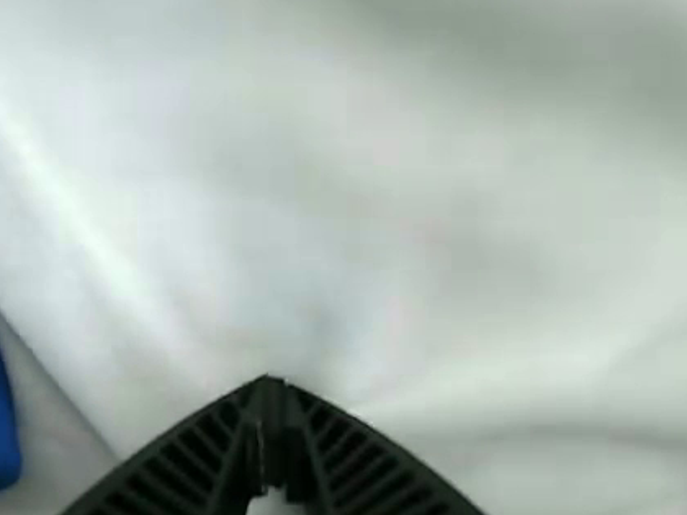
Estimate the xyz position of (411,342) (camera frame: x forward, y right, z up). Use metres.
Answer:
(0.120, 0.011, -0.014)

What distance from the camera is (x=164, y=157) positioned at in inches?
4.49

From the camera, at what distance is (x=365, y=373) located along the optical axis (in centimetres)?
12.2

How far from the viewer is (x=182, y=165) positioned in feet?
0.376

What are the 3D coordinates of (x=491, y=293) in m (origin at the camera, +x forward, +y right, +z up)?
(0.118, 0.024, -0.006)

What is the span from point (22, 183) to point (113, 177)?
0.047 ft

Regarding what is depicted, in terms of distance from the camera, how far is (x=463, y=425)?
12.2 cm

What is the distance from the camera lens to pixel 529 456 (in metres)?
0.121

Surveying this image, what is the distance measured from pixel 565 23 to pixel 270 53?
0.041 m

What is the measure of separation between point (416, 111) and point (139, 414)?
6.7cm

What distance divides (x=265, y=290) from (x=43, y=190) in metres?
0.038

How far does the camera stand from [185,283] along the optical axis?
12.0 cm

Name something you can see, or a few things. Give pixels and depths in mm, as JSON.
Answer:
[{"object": "white shirt", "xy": [417, 151], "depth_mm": 110}]

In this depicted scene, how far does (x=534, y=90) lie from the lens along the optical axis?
0.107 m

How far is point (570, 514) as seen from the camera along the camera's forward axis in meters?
0.122
